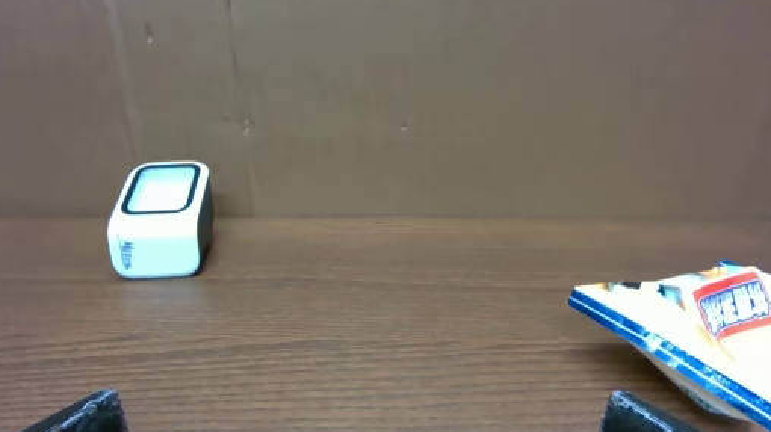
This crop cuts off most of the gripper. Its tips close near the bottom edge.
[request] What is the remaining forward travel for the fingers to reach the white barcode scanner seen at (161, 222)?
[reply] 0.381 meters.
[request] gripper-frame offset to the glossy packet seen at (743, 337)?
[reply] Right 0.279 meters, then down 0.143 meters, then forward 0.224 meters.
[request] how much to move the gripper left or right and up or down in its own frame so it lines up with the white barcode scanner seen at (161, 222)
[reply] Left 0.203 meters, then down 0.119 meters.
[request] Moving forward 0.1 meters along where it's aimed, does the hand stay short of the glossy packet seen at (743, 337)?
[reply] Yes.
